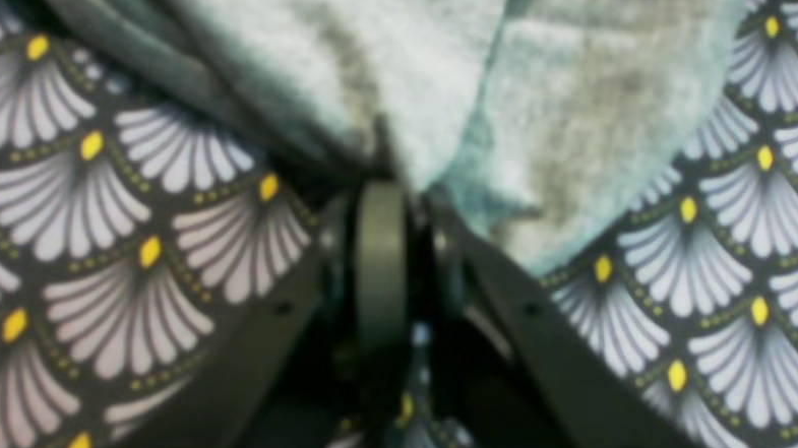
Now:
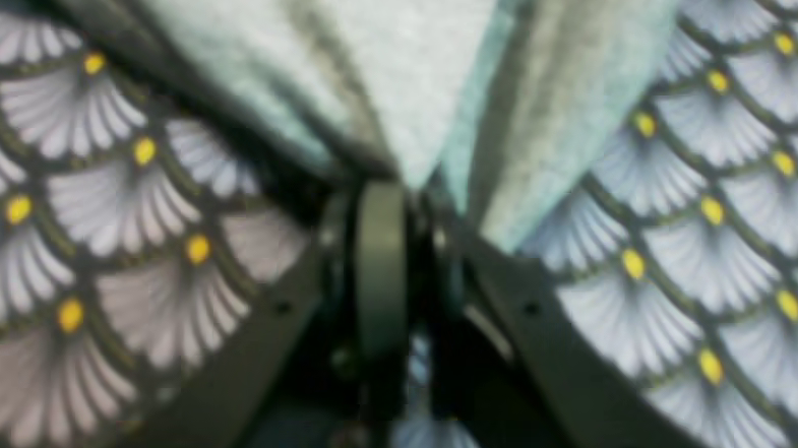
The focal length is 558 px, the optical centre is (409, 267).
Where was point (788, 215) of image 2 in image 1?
[764, 213]
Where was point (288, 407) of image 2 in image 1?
on the gripper
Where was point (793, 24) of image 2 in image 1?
[778, 9]
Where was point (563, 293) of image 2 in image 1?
hidden
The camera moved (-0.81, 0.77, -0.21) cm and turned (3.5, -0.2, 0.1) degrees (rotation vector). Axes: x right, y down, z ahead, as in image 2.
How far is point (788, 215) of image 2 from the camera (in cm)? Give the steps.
In image 1: (764, 213)
Lens distortion: small
With the camera's turn undone = (764, 213) rotated by (-3.5, 0.2, -0.1) degrees = (765, 247)
Parallax in y = 247 - 215 = 32 px
Pixels from centre = 247 - 267 = -20 px
Depth = (focal length * move down - pixels from centre * move ahead) / parallax = (558 * 0.77 - (-20) * (-0.21)) / 32 = (429.66 - 4.2) / 32 = 425.46 / 32 = 13.3 cm
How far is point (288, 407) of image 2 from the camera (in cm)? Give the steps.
In image 1: it moves with the camera, so can't triangulate
Depth ≈ 7.2 cm
